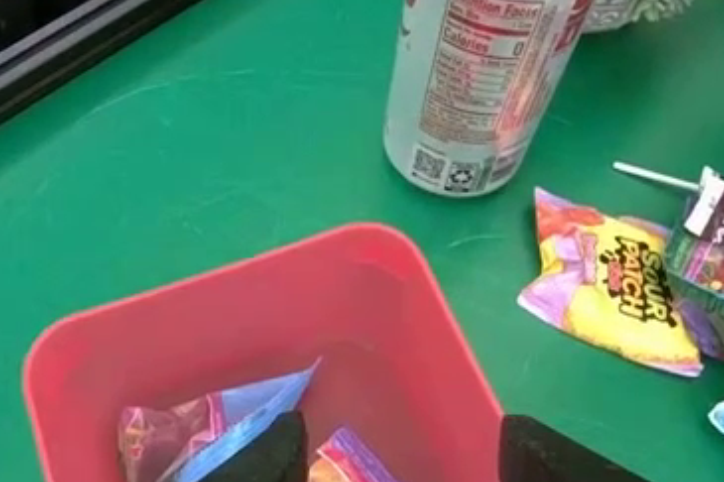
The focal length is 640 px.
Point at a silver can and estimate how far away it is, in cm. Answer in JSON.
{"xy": [490, 22], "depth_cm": 20.7}
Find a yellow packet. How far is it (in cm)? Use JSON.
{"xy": [598, 296], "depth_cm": 26.1}
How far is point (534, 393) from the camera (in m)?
0.261
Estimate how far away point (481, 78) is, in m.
0.228
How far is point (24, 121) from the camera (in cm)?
31.0
